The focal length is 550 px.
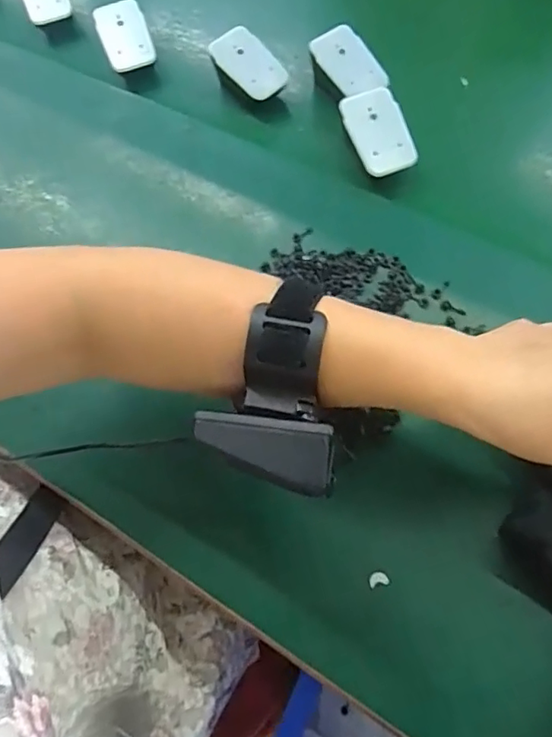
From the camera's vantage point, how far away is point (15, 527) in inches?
14.56

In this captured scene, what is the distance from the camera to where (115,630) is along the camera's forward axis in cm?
38.5

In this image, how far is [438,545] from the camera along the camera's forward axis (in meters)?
0.346

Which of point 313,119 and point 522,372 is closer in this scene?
point 522,372

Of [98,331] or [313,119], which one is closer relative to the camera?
[98,331]

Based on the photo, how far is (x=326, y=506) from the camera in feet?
1.163

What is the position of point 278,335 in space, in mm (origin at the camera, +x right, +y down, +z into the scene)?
(1, -18, 251)

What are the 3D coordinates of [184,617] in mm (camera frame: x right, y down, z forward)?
(-70, 183, 457)

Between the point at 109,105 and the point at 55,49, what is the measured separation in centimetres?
9.4

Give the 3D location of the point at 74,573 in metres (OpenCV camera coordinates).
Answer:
(-0.130, 0.125, 0.378)

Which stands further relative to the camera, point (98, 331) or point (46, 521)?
point (46, 521)

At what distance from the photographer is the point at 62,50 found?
49.2 centimetres

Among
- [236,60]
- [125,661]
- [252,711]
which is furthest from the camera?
[252,711]

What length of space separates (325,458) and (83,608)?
0.208 metres

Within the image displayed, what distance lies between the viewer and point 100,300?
0.250m

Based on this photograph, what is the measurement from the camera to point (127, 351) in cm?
26.7

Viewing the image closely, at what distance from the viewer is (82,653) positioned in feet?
1.178

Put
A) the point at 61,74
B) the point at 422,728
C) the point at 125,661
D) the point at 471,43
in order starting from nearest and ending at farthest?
the point at 422,728 < the point at 125,661 < the point at 61,74 < the point at 471,43

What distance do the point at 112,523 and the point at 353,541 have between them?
0.147 metres

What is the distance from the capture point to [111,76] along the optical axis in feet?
1.523

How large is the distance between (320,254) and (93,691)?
1.009 feet
